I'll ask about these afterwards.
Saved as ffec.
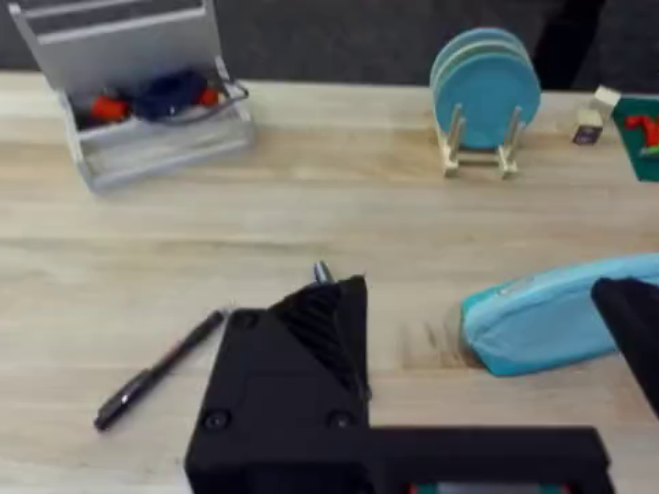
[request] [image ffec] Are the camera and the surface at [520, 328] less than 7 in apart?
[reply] No.
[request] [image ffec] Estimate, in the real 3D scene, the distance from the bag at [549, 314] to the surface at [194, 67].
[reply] 18.8 in.
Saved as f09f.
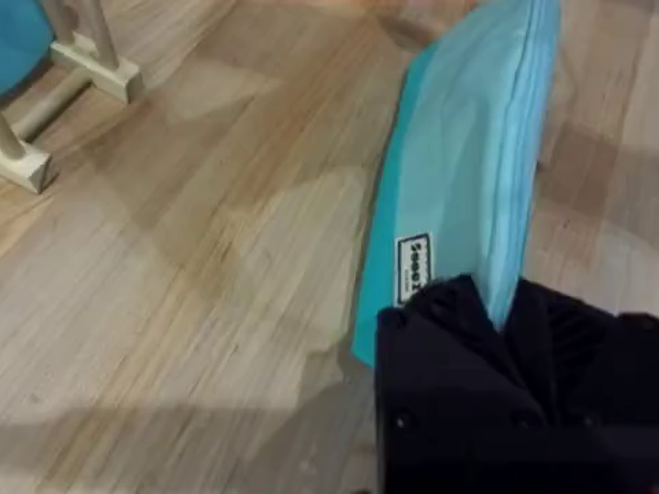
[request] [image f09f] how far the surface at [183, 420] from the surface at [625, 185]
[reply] 12.2 in.
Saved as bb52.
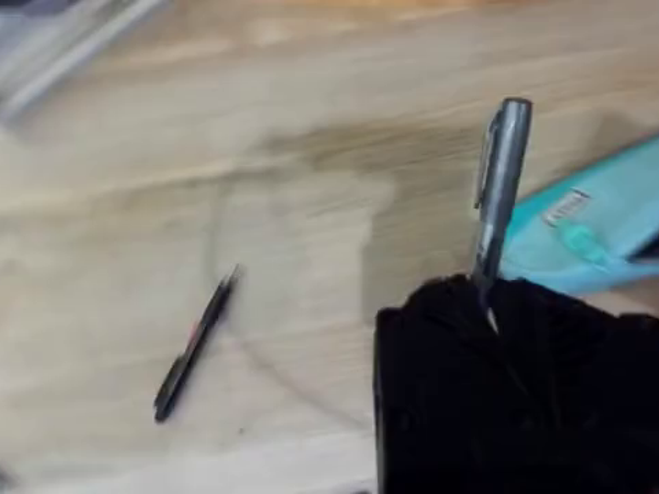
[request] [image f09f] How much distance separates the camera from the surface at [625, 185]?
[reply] 13.0 in.
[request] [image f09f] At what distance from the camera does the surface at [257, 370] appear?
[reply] 9.3 in.
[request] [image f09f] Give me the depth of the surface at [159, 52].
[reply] 11.7 in.
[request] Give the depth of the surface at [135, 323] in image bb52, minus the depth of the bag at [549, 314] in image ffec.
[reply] 2.3 in.
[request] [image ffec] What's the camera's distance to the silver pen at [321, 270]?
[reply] 18.8 in.
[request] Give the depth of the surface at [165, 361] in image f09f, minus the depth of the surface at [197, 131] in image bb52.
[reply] -7.1 in.
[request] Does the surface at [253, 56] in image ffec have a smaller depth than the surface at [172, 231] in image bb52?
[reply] No.
